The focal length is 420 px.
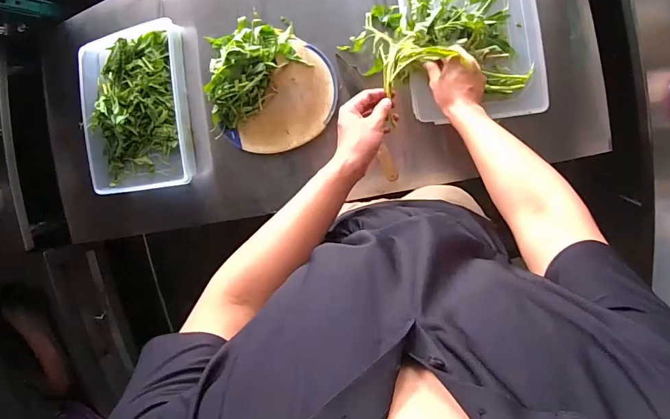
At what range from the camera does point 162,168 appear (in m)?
0.891

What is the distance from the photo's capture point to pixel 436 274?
35.6 centimetres

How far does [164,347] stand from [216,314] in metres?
0.094

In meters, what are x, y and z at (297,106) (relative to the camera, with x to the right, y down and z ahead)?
(-0.077, -0.202, 0.817)

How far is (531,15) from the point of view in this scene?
70.1 centimetres

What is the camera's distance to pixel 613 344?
0.221 meters

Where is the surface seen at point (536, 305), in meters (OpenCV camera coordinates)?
(0.146, 0.074, 0.279)

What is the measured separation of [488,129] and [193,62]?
2.163ft

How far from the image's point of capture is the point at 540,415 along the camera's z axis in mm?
180

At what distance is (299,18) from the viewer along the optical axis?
2.560 feet

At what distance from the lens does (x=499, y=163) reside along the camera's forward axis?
524 millimetres

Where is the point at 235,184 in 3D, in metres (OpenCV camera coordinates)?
(-0.210, -0.049, 0.866)

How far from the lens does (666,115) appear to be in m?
0.658

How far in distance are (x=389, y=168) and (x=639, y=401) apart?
668mm

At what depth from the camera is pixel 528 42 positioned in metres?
0.713
